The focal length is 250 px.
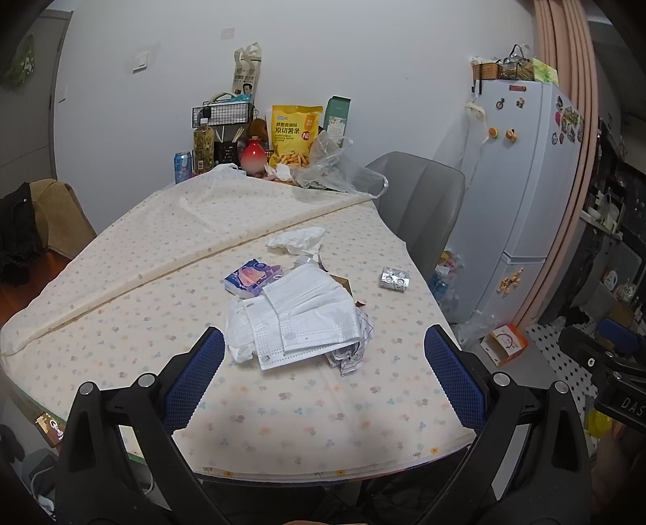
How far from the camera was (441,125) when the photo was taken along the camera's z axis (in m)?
1.10

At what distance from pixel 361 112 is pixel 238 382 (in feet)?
3.95

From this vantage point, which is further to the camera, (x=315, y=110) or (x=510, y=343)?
(x=510, y=343)

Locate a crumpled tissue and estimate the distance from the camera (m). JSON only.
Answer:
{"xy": [297, 239], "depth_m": 0.403}

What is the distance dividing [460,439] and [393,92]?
1.32m

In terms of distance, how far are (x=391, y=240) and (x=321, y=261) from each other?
190mm

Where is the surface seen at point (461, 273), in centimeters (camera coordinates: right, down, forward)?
(78.1, 8.5, 124.9)

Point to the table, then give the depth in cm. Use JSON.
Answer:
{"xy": [121, 323], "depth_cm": 23.2}

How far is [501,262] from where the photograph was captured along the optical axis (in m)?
0.96

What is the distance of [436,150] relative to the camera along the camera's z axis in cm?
117.1

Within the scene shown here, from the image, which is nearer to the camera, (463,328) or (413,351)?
(413,351)

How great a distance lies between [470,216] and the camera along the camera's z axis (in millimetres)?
1162

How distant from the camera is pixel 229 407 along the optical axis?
0.18 meters

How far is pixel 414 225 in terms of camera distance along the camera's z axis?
2.861 feet

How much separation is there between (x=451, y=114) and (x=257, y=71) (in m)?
1.02

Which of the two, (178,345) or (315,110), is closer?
(178,345)

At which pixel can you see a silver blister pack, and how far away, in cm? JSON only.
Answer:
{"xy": [394, 279], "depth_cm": 35.7}

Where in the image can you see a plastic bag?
(335, 174)

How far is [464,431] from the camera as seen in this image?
173 millimetres

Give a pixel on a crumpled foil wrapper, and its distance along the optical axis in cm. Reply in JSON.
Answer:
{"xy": [351, 355], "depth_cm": 22.6}

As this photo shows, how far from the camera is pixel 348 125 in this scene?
1071 mm

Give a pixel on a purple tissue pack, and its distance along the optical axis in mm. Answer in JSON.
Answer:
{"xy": [252, 277], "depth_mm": 327}

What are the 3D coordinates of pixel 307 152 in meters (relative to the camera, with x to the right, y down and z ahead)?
(-0.062, -0.416, 0.906)
